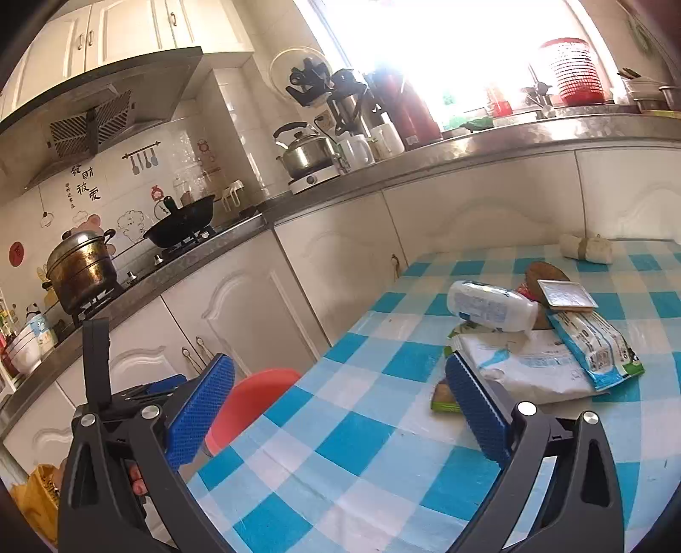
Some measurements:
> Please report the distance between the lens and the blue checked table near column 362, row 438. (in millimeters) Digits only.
204
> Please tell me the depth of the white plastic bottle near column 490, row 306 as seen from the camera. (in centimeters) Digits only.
21.6
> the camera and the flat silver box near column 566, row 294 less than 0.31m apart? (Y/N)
Y
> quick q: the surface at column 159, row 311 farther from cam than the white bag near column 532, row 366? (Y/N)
Y
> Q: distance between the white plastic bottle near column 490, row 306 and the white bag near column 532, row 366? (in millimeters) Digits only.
71
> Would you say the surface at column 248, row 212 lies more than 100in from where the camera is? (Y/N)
N
